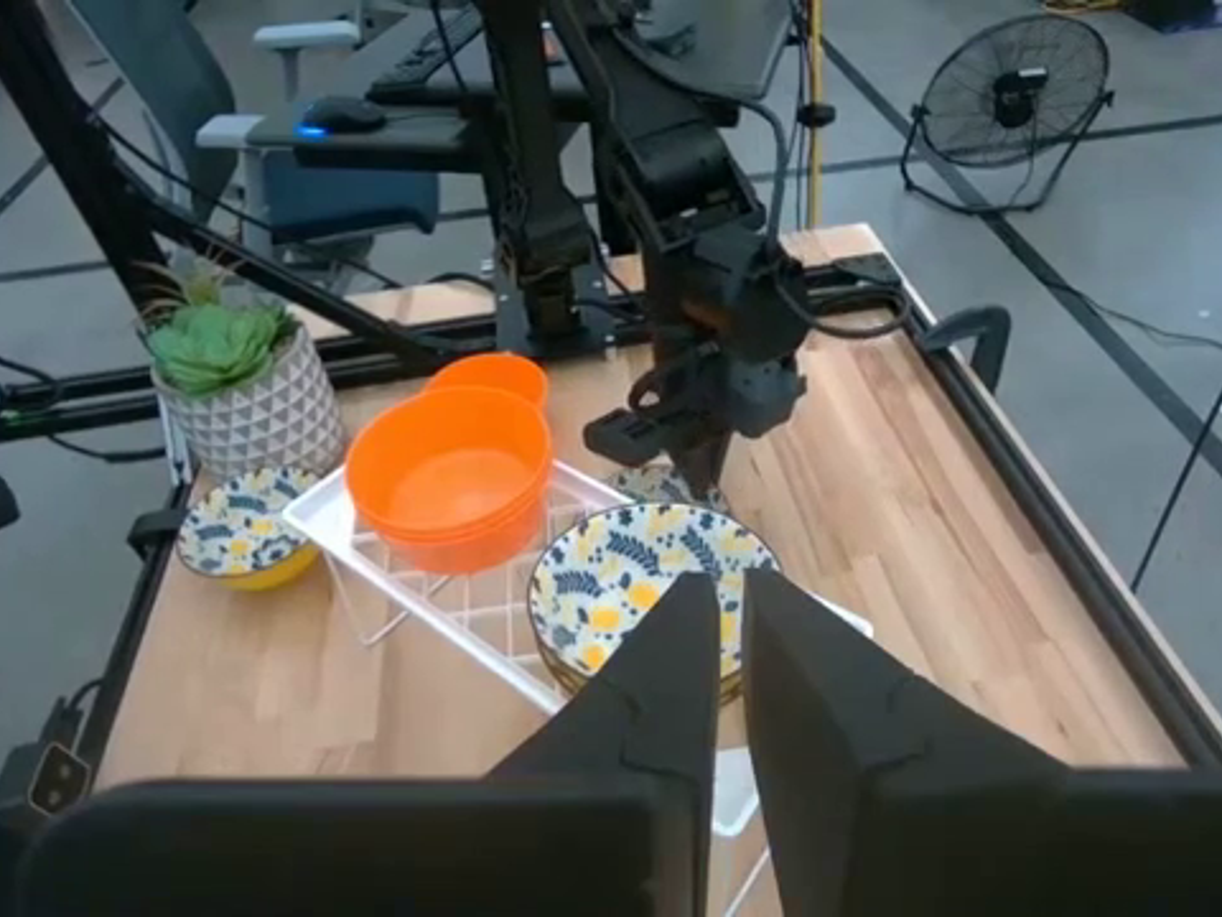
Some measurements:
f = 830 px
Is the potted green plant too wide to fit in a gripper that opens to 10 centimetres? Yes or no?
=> yes
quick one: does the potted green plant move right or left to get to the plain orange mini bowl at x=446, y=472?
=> right
